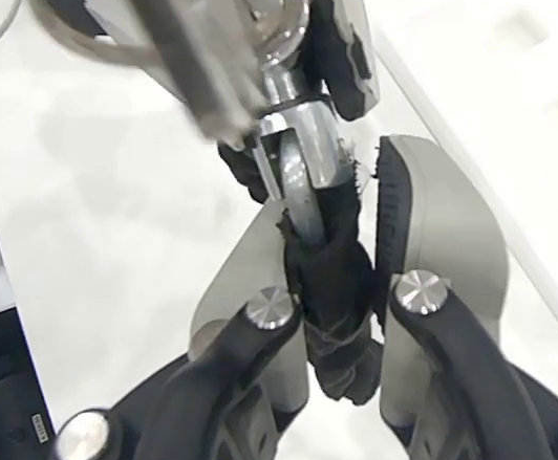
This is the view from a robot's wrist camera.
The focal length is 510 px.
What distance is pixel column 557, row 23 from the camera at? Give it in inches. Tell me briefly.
The distance between the lens and pixel column 557, row 23 is 15.0 in.
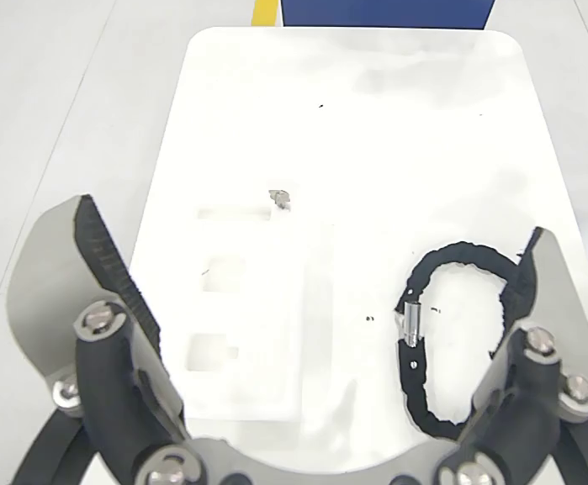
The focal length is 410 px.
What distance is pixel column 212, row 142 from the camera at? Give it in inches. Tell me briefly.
The distance between the lens and pixel column 212, row 142 is 24.2 in.
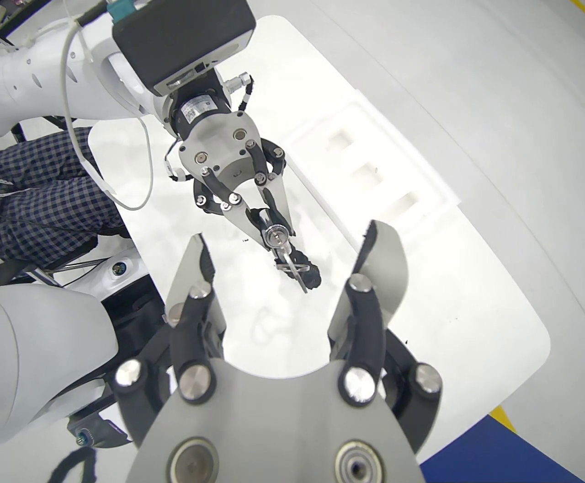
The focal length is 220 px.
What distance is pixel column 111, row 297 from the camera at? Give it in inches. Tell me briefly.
The distance between the lens and pixel column 111, row 297 is 28.1 in.
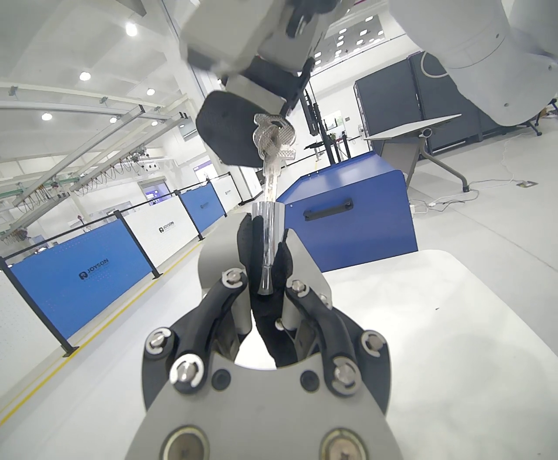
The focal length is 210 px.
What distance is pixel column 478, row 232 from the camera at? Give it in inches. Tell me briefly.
The distance between the lens and pixel column 478, row 232 is 56.0 in.
